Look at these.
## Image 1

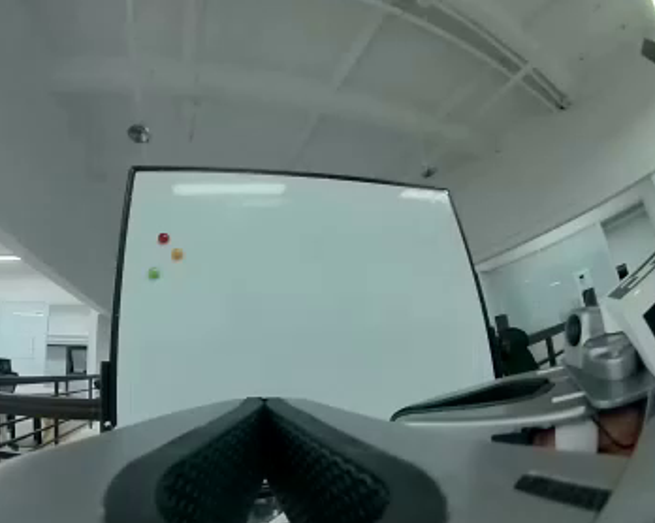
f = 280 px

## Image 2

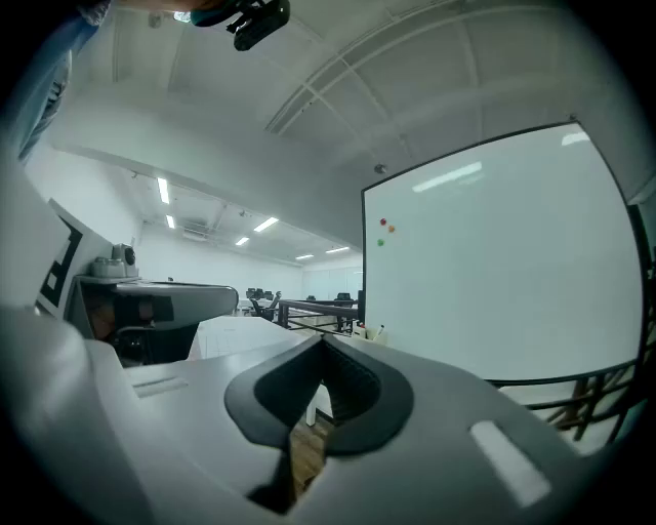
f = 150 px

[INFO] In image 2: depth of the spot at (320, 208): 2.541 meters
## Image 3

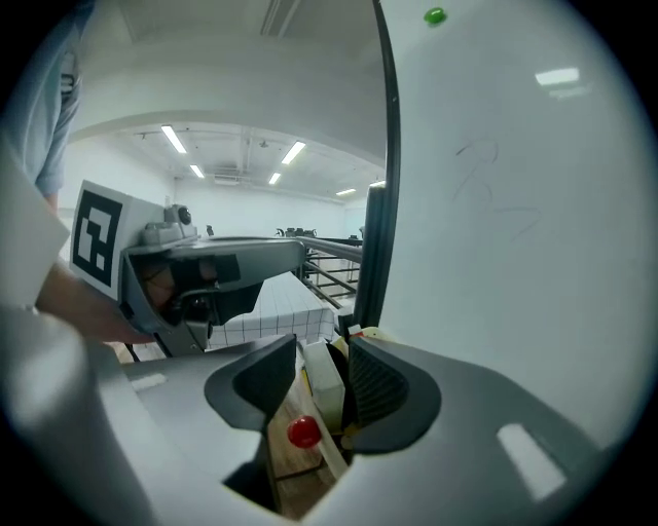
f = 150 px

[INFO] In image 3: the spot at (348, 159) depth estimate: 3.545 meters
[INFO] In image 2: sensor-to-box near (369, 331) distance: 0.632 meters
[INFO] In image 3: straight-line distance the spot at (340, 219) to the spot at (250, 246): 5.209 meters
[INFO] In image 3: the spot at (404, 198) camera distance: 0.143 meters
